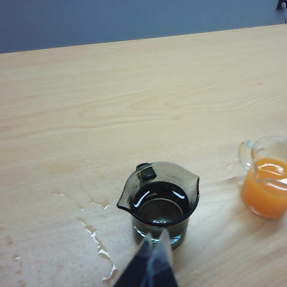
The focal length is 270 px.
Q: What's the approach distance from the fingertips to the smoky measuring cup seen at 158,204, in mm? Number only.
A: 117
